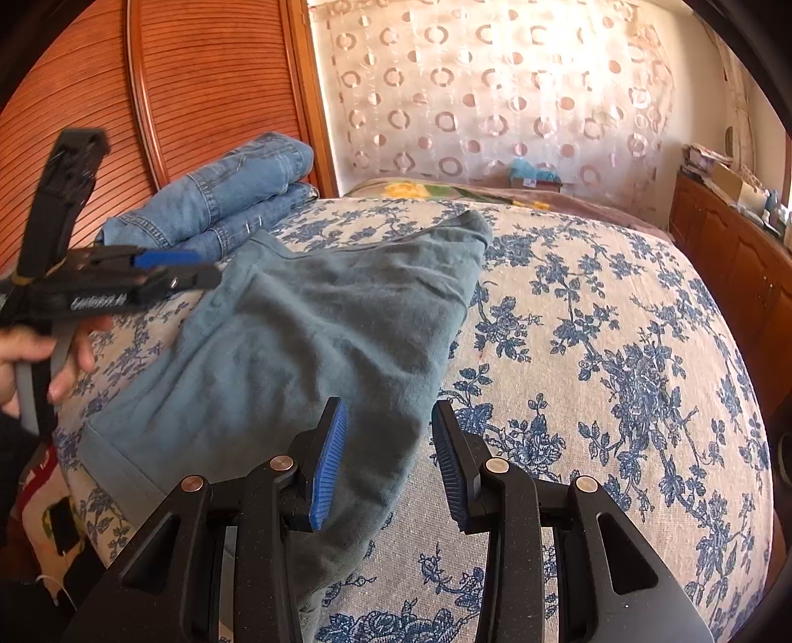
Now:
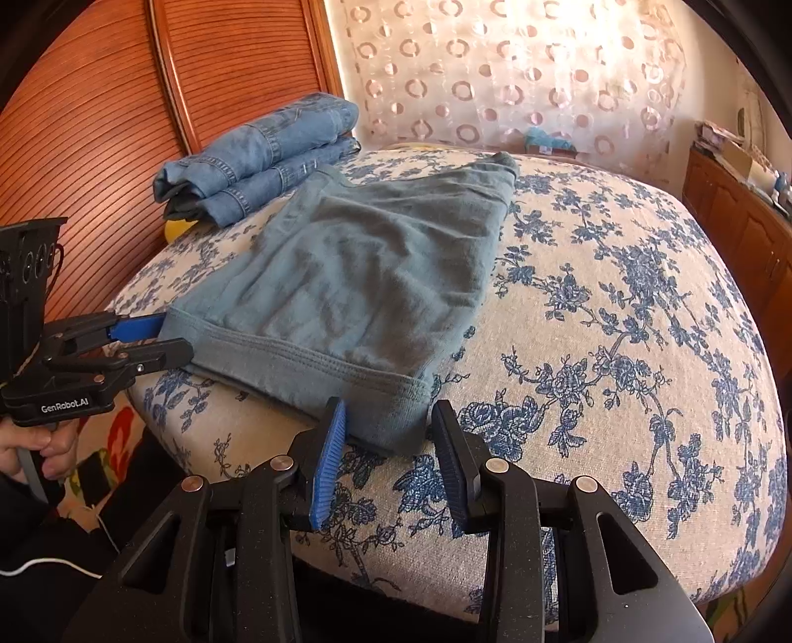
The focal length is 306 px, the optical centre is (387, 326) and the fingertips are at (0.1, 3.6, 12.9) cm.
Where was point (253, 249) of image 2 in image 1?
[172, 350]
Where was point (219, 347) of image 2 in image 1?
[128, 485]
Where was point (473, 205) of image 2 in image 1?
[418, 310]
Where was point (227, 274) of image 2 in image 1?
[140, 387]
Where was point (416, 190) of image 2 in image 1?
[355, 272]
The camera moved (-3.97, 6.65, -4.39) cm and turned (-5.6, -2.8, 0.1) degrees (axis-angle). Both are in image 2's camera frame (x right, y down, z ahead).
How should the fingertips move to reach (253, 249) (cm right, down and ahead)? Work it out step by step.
Match in image 1: (172, 350)
Lens distortion: too large to triangulate
Depth by eye ≈ 24.4 cm
Right of the camera ≈ -11.8 cm
Down from the camera ≈ -6.8 cm
Offset = (right, down, depth) - fingertips = (-11.8, -6.8, 24.4) - (0.1, 3.6, 12.9) = (-11.9, -10.4, 11.5) cm
Between the fingers? no
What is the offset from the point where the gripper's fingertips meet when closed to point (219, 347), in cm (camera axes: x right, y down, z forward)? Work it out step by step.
Match in image 1: (128, 485)
Lens distortion: too large to triangulate
Depth by eye ≈ 16.2 cm
Right of the camera ≈ -10.1 cm
Down from the camera ≈ 1.3 cm
Offset = (right, down, depth) - fingertips = (-10.1, 1.3, 16.2) - (0.1, 3.6, 12.9) = (-10.2, -2.3, 3.3) cm
Between the fingers? no
